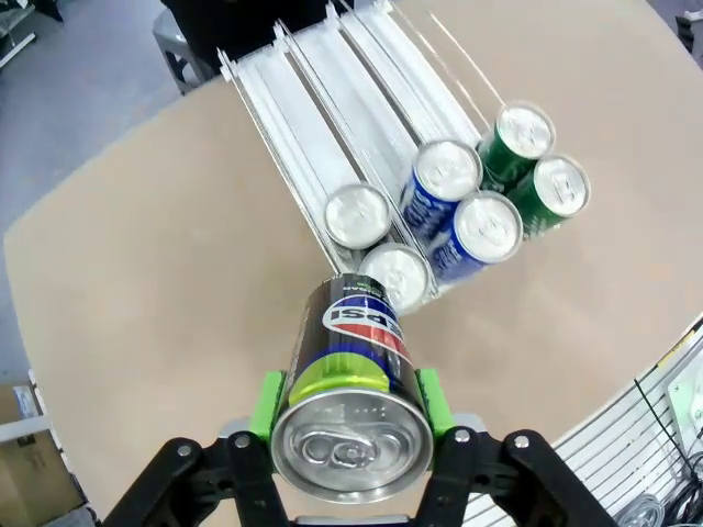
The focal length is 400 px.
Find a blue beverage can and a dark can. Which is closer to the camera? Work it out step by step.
Blue beverage can: at (481, 236), depth ≈ 27.1 cm
Dark can: at (353, 434), depth ≈ 10.5 cm
Comparison: 10.5 < 27.1
Answer: dark can
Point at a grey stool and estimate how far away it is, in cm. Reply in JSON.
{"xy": [171, 43], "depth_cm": 104.3}
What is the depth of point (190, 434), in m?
0.40
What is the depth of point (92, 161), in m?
0.45
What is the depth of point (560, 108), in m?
0.43
